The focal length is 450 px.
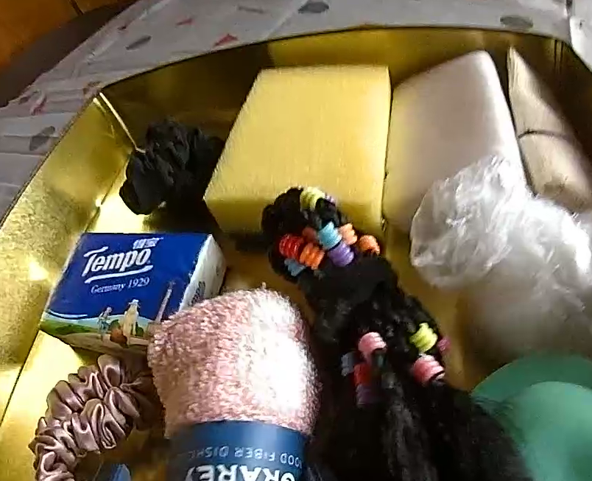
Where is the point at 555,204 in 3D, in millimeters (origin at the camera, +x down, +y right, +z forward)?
(-16, 83, 128)

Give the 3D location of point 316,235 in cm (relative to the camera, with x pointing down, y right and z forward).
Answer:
(-0.2, 0.6, 13.8)

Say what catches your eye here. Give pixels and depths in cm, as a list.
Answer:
- Tempo tissue pack (133, 285): 16.8 cm
- crumpled plastic bag (534, 251): 12.1 cm

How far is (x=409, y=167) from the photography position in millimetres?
173

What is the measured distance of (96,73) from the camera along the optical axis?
1.382 feet

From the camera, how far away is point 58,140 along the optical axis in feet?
0.75

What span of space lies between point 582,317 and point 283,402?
9.5 centimetres

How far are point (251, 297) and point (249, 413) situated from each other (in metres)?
0.04

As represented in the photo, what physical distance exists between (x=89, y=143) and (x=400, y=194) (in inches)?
7.31

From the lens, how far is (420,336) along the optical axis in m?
0.12

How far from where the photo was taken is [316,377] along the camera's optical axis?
0.412 feet

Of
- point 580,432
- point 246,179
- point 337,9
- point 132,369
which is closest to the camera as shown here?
point 580,432

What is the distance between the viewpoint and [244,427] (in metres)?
0.11

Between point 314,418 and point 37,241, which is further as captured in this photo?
point 37,241

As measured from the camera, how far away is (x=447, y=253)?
0.423 feet

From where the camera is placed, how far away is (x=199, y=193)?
0.21 meters

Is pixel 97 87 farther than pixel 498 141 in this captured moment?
Yes

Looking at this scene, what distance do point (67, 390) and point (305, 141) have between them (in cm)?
13.9
